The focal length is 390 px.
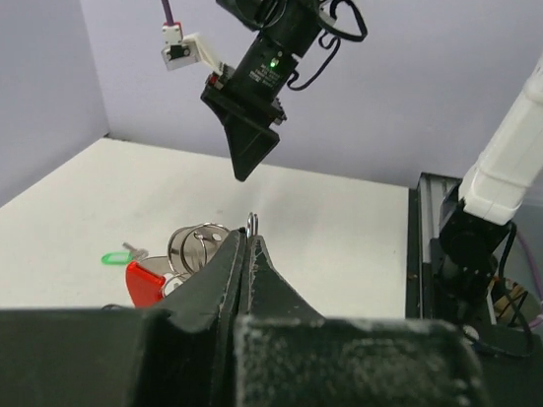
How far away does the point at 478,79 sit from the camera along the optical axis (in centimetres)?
66.7

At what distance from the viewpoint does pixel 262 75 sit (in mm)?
425

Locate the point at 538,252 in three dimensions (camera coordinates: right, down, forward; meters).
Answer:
(0.419, 0.077, 0.615)

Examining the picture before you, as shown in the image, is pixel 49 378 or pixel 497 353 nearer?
pixel 49 378

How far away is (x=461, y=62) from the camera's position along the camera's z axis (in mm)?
660

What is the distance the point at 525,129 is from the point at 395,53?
0.352 m

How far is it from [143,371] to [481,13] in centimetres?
74.3

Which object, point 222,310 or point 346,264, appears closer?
point 222,310

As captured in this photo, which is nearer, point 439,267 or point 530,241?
point 439,267

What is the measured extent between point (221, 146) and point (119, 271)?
0.417 m

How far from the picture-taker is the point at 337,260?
0.591 m

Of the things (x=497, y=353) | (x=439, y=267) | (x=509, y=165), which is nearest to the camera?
(x=509, y=165)

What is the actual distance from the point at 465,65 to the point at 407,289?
0.397m

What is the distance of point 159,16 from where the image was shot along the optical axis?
29.94 inches

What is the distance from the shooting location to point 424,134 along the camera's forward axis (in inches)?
29.46

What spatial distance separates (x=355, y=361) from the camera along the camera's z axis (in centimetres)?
3.1

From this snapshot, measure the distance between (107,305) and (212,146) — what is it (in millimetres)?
476

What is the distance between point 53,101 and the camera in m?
0.772

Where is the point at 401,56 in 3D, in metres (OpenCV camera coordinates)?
(0.229, -0.259, 0.681)

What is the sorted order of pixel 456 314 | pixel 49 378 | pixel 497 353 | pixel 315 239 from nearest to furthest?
pixel 49 378 < pixel 497 353 < pixel 456 314 < pixel 315 239

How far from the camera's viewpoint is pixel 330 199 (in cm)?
72.1

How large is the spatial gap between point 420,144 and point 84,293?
0.644 metres

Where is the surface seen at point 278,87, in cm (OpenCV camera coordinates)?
(0.8, -13.2, 43.8)
